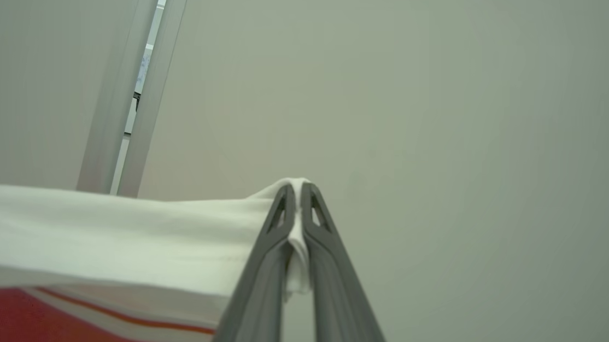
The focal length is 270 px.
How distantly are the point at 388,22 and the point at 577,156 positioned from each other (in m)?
0.364

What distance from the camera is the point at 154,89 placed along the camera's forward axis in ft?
1.232

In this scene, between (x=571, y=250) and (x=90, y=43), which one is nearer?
(x=90, y=43)

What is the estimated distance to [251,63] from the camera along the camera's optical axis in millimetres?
388

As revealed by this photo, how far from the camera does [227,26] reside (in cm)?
38.1

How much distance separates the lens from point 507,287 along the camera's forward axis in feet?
1.461

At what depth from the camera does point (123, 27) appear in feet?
1.184

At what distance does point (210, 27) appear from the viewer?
1.243 feet

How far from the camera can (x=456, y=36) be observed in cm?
42.3

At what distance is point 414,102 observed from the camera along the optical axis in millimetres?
420

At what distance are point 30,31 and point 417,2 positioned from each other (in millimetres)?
570

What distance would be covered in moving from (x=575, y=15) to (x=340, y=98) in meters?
0.403

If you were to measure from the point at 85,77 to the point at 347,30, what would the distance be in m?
0.391

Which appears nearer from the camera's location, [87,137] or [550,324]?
[87,137]

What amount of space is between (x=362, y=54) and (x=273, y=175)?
0.741 feet

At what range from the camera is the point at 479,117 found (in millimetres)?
429

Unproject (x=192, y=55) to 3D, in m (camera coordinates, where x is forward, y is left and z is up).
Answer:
(0.377, 0.162, 0.167)

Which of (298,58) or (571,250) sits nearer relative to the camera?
(298,58)

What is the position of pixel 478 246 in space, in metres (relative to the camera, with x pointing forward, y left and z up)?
(0.440, -0.277, -0.120)

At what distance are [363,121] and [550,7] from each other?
0.352 meters

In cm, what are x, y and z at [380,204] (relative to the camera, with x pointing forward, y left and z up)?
(42.0, -11.7, -5.1)
